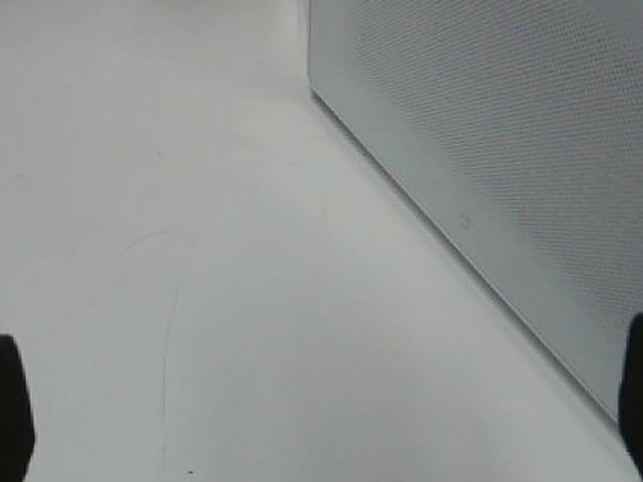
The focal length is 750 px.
> Please tell me the depth of the spot at pixel [507, 194] as seen from the camera.
39.5 cm
> Give me the depth of the spot at pixel [134, 450].
38.1 cm
> Who is nearer to the camera, the spot at pixel [193, 144] or the spot at pixel [55, 449]?
the spot at pixel [55, 449]
> Next, the distance between the spot at pixel [393, 461] and the spot at pixel [134, 450].
12.9 cm
> distance from camera to the spot at pixel [393, 461]?
37.9 cm
> How much distance lies between the spot at pixel [507, 194] and the spot at pixel [522, 258], point to point?
3.8 cm
> depth of the spot at pixel [517, 384]
40.7 cm
